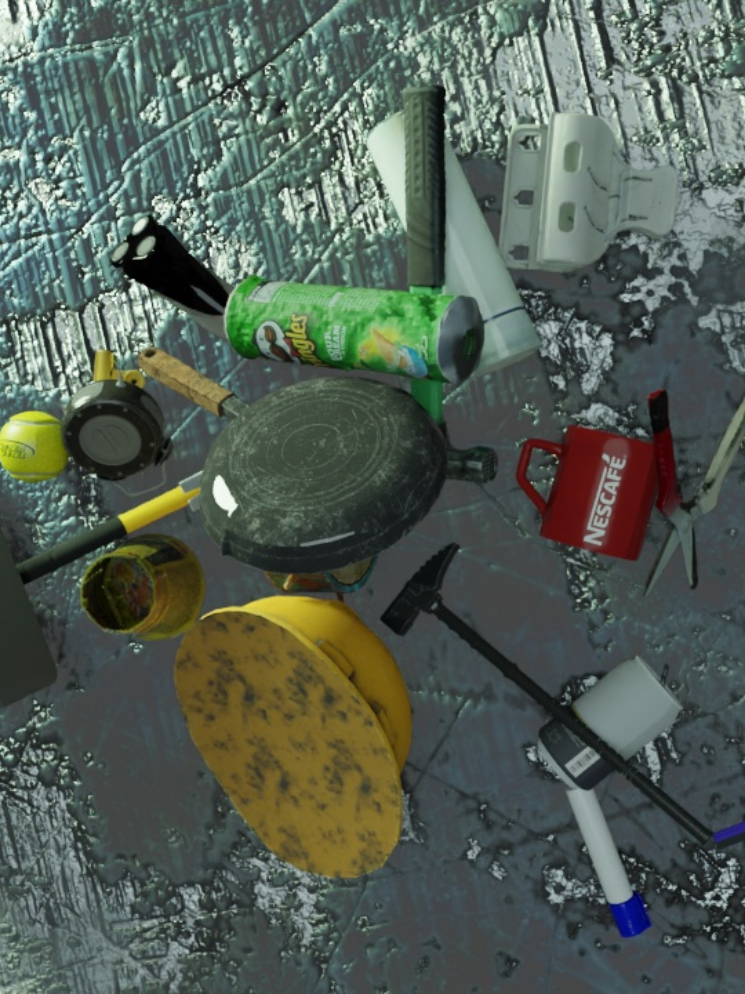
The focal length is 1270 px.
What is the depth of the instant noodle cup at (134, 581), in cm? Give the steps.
Edges: (80, 587), (204, 587)
Actual size parallel to the image plane ≈ 11.1 cm
Size in the image = 204 − 80 = 124 px
Depth = focal length × actual size ÷ size in the image = 1270 × 11.1 ÷ 124 = 113.7 cm
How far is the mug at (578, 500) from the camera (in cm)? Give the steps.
Edges: (516, 479), (656, 479)
Actual size parallel to the image plane ≈ 11.8 cm
Size in the image = 656 − 516 = 140 px
Depth = focal length × actual size ÷ size in the image = 1270 × 11.8 ÷ 140 = 107.0 cm
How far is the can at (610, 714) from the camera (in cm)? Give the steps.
Edges: (549, 768), (662, 682)
Actual size parallel to the image plane ≈ 12.0 cm
Size in the image = √((662 − 549)² + (768 − 682)²) = 142 px
Depth = focal length × actual size ÷ size in the image = 1270 × 12.0 ÷ 142 = 107.3 cm
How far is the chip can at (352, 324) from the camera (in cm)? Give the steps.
Edges: (224, 309), (483, 342)
Actual size parallel to the image plane ≈ 21.5 cm
Size in the image = √((483 − 224)² + (342 − 309)²) = 261 px
Depth = focal length × actual size ÷ size in the image = 1270 × 21.5 ÷ 261 = 104.6 cm
